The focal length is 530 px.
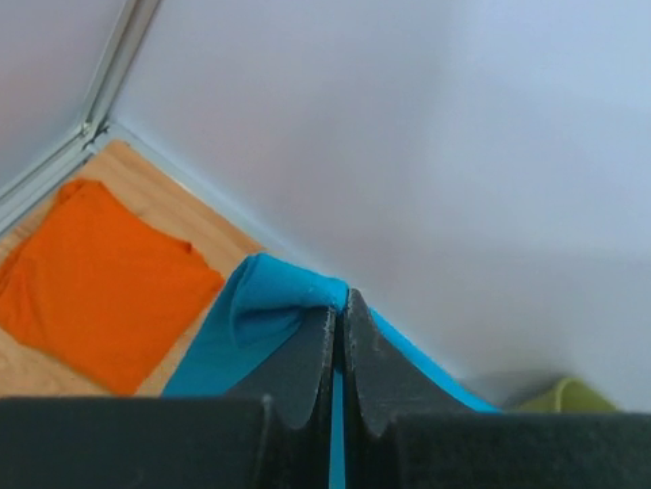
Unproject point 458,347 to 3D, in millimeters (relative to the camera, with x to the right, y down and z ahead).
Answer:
(227, 176, 900)

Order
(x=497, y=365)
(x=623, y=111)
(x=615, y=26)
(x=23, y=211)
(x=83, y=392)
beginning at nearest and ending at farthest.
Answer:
(x=615, y=26), (x=623, y=111), (x=83, y=392), (x=23, y=211), (x=497, y=365)

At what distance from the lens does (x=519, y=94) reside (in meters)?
0.577

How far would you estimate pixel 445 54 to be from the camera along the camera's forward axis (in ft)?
1.886

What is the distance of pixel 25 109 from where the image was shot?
0.580 m

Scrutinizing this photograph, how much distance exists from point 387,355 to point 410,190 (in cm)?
63.3

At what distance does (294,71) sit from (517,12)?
10.47 inches

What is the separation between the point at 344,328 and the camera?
11.4 cm

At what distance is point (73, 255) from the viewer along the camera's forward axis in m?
0.626

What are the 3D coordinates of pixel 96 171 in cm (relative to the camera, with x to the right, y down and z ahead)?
(-31.4, -10.1, 73.2)

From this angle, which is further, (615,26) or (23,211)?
(23,211)

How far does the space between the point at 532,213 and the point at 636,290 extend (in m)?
0.191

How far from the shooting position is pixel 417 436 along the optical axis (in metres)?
0.032

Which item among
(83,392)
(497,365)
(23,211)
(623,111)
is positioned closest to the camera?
(623,111)

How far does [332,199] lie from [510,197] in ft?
0.816

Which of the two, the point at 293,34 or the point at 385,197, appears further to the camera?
the point at 385,197

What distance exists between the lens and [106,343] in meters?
0.603

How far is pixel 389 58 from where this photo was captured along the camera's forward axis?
0.598m

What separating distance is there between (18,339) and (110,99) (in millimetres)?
357

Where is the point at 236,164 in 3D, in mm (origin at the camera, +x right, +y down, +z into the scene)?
(-131, -118, 780)

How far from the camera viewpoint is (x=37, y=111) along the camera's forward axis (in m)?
0.615

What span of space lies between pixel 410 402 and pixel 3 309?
0.641 meters
